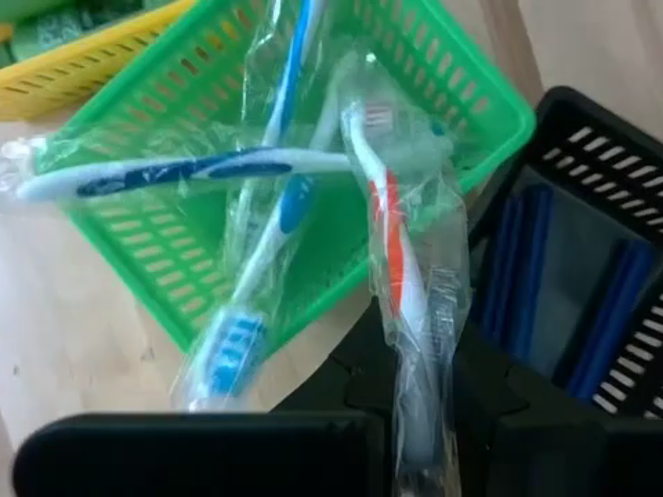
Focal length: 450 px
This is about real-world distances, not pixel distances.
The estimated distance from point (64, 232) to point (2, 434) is 12 centimetres.
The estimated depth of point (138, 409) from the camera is 25 centimetres.
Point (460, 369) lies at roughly 7 centimetres from the camera.
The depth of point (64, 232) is 25 centimetres.
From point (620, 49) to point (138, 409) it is 31 centimetres.
